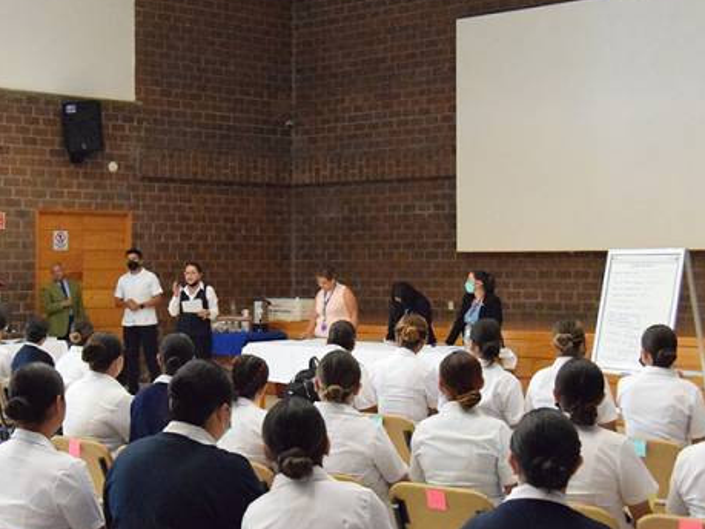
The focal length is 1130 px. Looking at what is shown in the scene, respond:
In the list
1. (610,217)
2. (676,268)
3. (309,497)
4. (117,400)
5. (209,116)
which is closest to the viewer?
(309,497)

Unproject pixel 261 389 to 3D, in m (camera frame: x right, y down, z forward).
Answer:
(-0.41, 0.57, 5.11)

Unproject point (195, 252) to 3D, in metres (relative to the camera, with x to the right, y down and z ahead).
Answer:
(-1.93, -0.14, 13.91)

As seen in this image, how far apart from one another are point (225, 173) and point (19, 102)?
2899 mm

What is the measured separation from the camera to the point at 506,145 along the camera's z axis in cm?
1271

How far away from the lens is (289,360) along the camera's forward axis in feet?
33.5

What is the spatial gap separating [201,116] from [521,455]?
456 inches

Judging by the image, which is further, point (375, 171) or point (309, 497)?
point (375, 171)

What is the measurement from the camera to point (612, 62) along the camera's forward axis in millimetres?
11898

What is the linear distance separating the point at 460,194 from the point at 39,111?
15.9 feet

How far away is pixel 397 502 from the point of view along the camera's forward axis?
13.6 ft

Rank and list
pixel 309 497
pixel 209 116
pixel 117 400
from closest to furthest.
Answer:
pixel 309 497
pixel 117 400
pixel 209 116

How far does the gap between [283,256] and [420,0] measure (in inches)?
148

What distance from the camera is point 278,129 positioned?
14975 millimetres

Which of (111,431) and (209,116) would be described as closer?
(111,431)

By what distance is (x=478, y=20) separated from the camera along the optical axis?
12982mm

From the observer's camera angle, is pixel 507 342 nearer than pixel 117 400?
No

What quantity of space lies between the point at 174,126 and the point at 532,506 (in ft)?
37.6

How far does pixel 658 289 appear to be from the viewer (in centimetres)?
791

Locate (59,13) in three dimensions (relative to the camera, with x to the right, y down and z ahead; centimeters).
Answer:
(-326, -279, 1246)

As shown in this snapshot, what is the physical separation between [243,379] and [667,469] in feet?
6.10

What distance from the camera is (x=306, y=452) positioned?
321cm

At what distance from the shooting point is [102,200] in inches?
514
